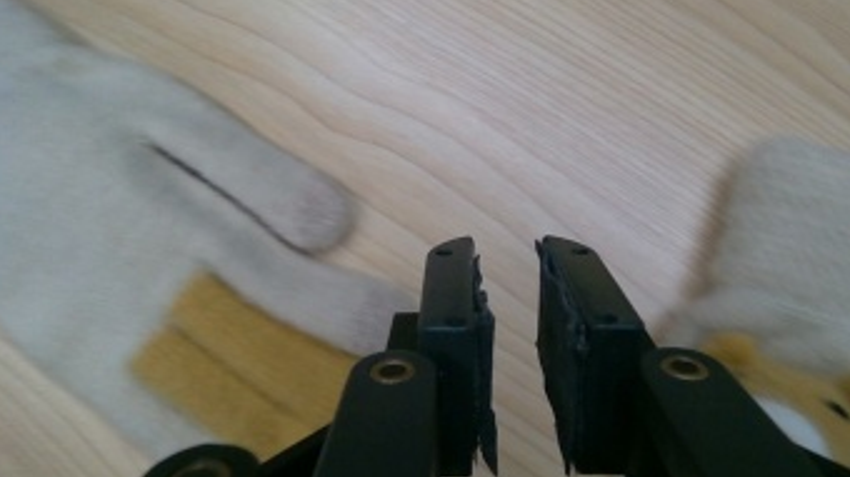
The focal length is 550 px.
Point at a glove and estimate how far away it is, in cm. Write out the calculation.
Pixel: (113, 193)
Endpoints: (31, 358), (199, 97)
Size in pixels = sqrt((199 - 31)**2 + (358 - 97)**2) = 310 px
Real size ~ 9.3 cm
Depth = focal length * real size / size in pixels = 550 * 9.3 / 310 = 16.5 cm
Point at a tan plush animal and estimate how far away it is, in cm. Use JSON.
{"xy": [831, 413], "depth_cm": 12.2}
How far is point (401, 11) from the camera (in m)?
0.19
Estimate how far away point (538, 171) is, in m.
0.17
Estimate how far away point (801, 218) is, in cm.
17.0
